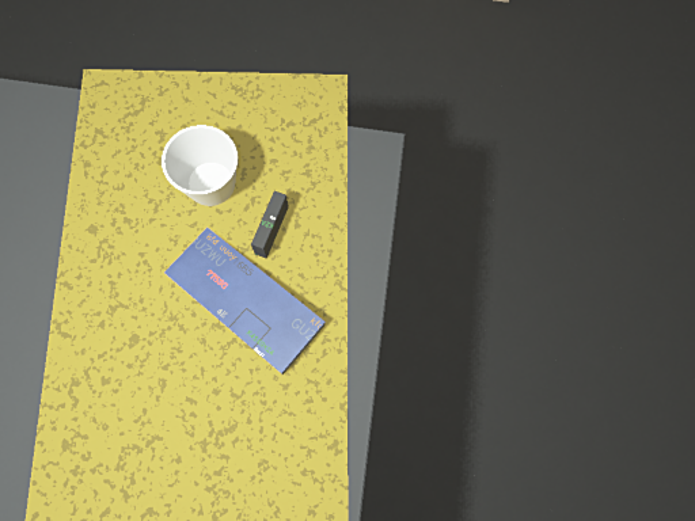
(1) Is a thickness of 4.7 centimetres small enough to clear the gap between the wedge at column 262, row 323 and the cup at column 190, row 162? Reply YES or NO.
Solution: NO
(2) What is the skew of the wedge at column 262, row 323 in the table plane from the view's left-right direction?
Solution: 40°
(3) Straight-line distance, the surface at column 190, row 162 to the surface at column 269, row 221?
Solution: 14.0 centimetres
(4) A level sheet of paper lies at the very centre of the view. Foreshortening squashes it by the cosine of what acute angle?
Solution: 15°
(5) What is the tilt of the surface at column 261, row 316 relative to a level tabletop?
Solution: 8°
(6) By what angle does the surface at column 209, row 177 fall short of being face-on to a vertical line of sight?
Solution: 0°
